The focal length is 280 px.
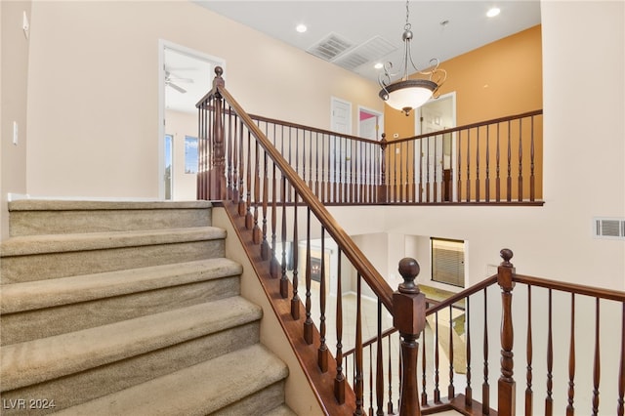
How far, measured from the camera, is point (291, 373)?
4.36 ft

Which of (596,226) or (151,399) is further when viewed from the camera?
(596,226)

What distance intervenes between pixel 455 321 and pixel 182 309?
6.70 m

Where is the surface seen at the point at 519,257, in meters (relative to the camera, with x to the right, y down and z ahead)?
(2.36, 0.56, 3.24)

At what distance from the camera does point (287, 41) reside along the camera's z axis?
199 inches

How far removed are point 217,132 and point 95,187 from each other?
198cm

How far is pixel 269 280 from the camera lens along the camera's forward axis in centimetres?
158

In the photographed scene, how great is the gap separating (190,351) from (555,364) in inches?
138

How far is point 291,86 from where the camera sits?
5250mm

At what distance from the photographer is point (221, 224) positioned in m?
2.04

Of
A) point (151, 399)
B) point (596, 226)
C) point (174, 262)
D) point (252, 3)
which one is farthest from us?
point (252, 3)

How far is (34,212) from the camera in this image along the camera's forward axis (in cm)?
158

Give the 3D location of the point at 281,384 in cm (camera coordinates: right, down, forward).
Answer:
(-15, 84, 135)

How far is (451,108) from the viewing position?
6.04 m

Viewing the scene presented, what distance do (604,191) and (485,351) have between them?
1.94 m

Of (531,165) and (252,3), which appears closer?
(531,165)

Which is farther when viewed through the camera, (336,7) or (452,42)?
(452,42)

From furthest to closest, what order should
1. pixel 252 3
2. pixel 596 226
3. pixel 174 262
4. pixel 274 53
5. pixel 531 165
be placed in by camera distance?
pixel 274 53, pixel 252 3, pixel 531 165, pixel 596 226, pixel 174 262

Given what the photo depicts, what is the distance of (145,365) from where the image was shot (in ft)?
4.02

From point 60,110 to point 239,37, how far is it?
2717 millimetres

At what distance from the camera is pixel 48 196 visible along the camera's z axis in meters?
2.98

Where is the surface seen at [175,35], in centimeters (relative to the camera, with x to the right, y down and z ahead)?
(-188, -236, 388)

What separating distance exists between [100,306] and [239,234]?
2.51 feet
